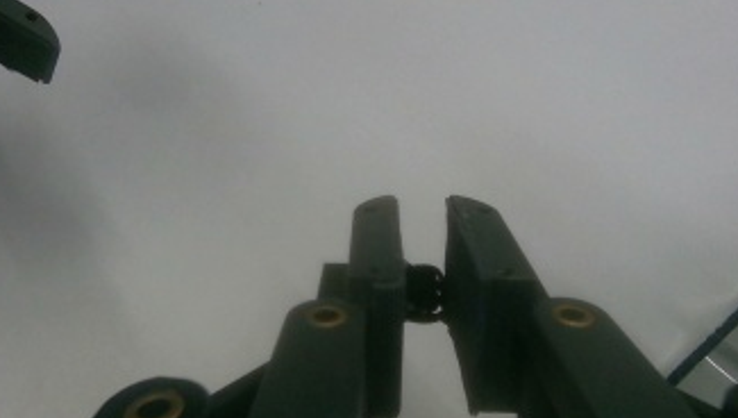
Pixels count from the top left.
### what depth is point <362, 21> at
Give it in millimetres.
252 mm

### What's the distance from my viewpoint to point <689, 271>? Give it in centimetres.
15.8 cm

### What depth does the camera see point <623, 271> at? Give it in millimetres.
159 mm

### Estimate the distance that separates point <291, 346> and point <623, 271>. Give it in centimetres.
13.3 cm

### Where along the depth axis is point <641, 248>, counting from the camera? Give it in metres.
0.164 m

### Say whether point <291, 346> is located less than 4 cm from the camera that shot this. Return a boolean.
false

